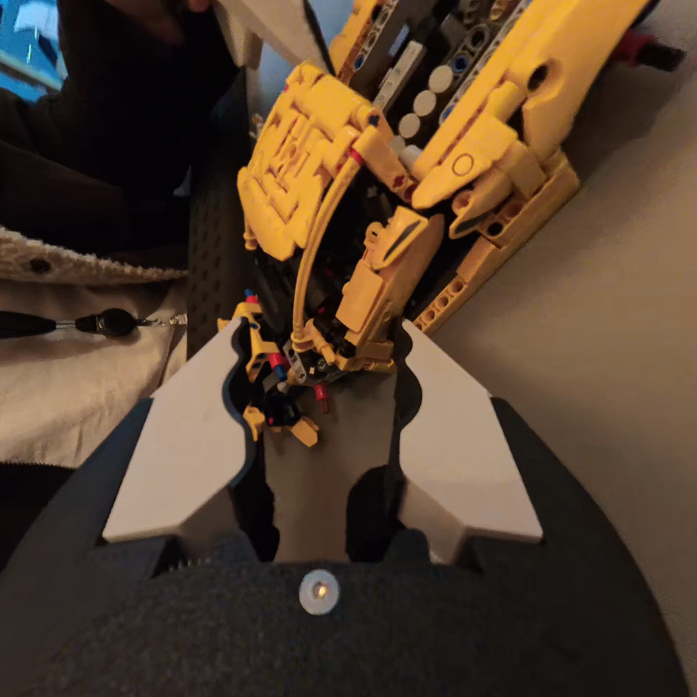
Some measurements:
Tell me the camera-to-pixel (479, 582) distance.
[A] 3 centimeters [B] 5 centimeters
B
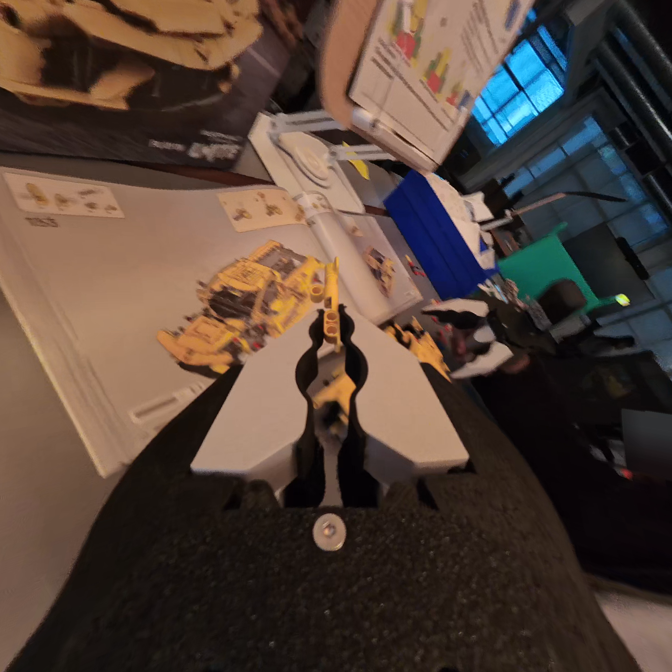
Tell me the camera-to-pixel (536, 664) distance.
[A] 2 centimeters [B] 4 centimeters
B
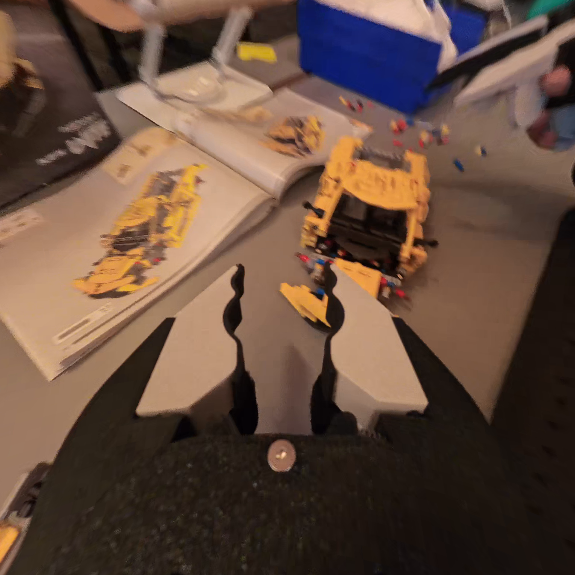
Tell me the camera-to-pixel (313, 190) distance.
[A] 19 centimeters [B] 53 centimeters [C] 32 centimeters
C
